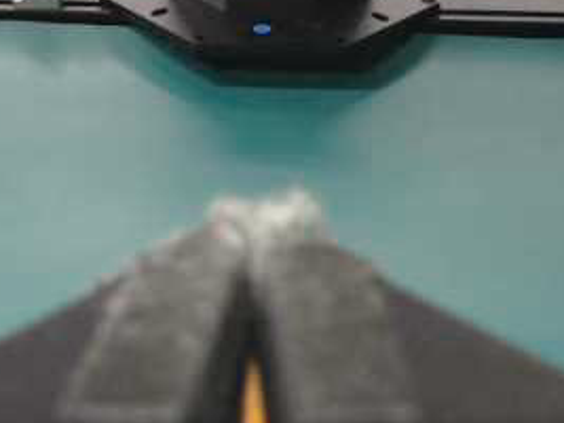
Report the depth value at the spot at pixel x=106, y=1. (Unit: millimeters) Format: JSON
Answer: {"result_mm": 808}
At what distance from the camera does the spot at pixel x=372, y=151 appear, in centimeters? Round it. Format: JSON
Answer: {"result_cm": 71}
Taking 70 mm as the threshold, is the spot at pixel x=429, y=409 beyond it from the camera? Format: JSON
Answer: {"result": true}
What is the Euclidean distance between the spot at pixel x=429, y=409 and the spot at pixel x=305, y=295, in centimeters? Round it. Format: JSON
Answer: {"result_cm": 3}
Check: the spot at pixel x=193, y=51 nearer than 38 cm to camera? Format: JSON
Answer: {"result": false}
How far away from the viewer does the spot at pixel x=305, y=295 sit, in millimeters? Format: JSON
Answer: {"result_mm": 120}
